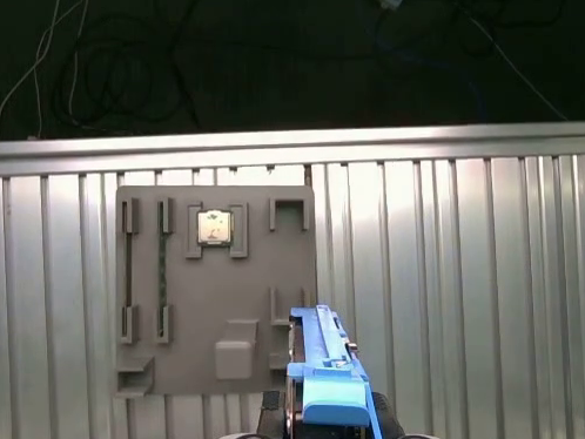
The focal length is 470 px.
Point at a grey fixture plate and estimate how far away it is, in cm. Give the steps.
Pixel: (216, 294)
Edges: (216, 186), (216, 393)
Span in the image = 393 - 186 = 207 px
Real span: about 21.7 cm
Depth = focal length * real span / span in the image = 470 * 21.7 / 207 = 49.3 cm
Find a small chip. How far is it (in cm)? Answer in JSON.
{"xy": [213, 228], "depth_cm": 47.3}
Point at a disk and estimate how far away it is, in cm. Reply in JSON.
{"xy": [329, 370], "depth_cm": 13.4}
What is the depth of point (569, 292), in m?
0.516
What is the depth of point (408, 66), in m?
1.345
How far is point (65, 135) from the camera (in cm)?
129.5
